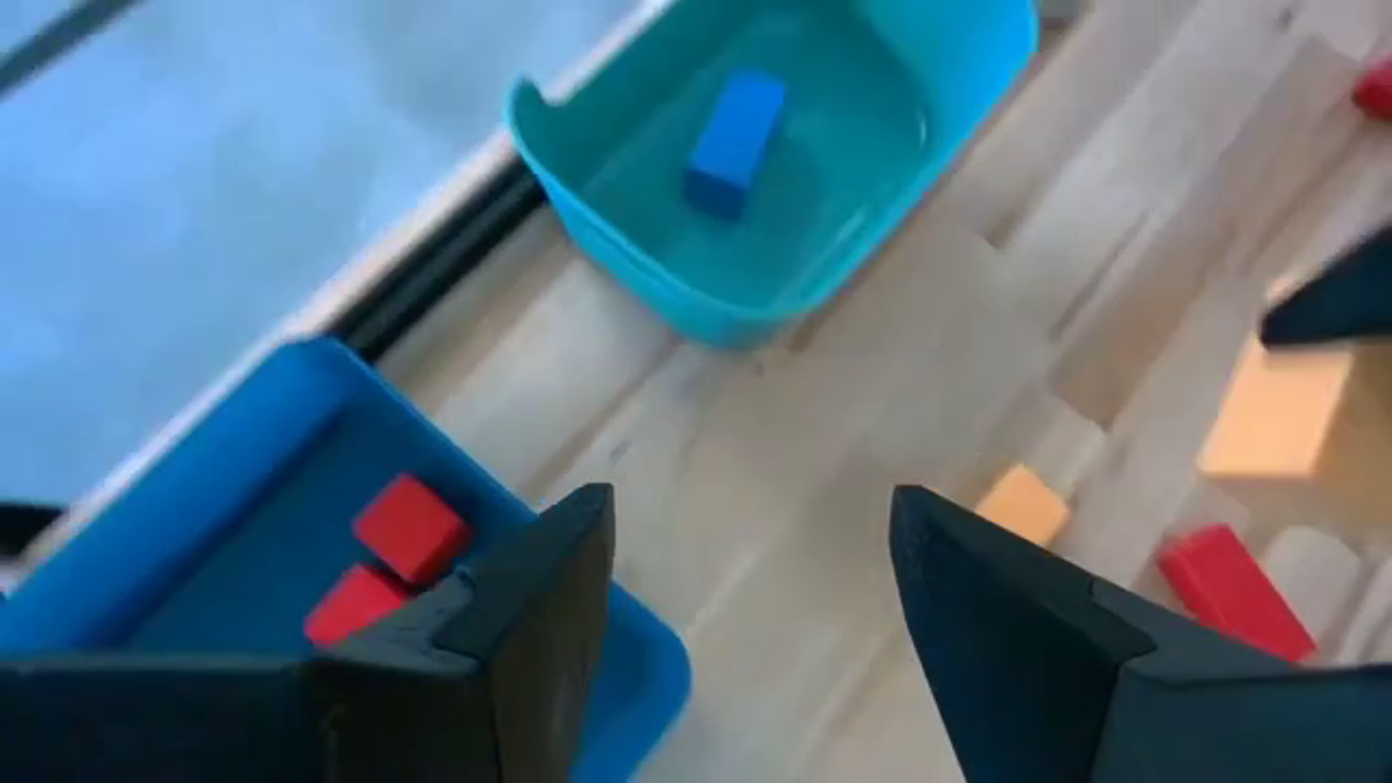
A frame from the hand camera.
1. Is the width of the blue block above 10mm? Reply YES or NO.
YES
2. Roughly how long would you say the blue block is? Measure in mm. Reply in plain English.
67mm end to end.
